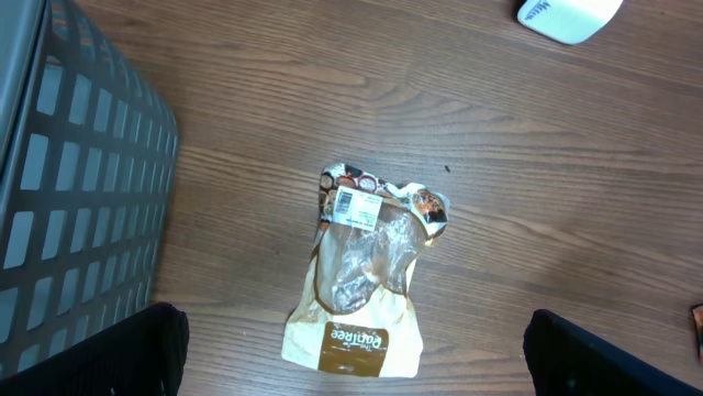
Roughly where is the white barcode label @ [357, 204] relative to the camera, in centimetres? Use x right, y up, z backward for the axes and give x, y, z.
(0.4, -0.5, -38.2)
